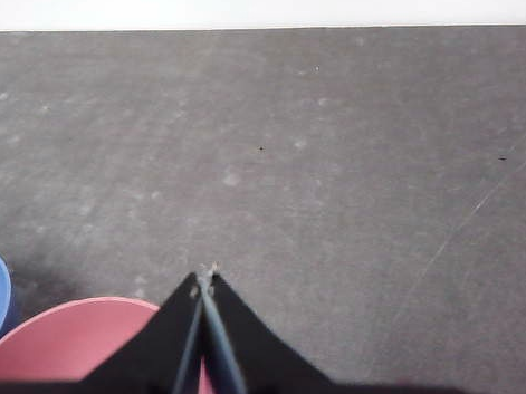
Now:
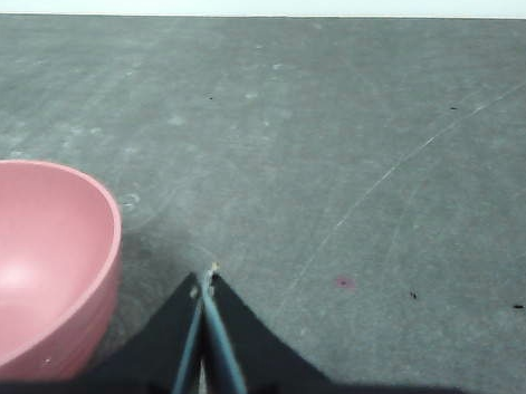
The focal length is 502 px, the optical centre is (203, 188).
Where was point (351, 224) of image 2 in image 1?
[409, 315]
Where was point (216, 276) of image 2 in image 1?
on the gripper
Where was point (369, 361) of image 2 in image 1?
out of view
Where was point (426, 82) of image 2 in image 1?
[474, 121]
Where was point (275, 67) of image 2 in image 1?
[320, 103]
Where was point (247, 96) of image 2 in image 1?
[296, 145]
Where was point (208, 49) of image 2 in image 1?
[251, 79]
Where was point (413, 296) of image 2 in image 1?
out of view
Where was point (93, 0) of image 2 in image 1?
[130, 16]
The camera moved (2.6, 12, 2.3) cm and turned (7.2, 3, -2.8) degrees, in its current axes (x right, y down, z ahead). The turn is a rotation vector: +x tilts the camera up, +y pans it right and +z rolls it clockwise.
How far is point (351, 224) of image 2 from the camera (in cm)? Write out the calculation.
In image 1: (409, 315)
Lens distortion: small
Without the rotation = (409, 315) rotated by (-7.2, -3, 2.8) degrees = (379, 391)
Disparity in y = 391 - 224 = 167 px
Pixels from centre = 391 - 188 = 203 px
Depth = (focal length · move down - pixels from centre · move ahead) / disparity = (502 · 12 - 203 · 2.3) / 167 = (6024 - 466.9) / 167 = 5557.1 / 167 = 33.3 cm
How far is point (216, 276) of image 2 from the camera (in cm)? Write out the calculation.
In image 1: it moves with the camera, so can't triangulate
Depth by eye ≈ 13.6 cm
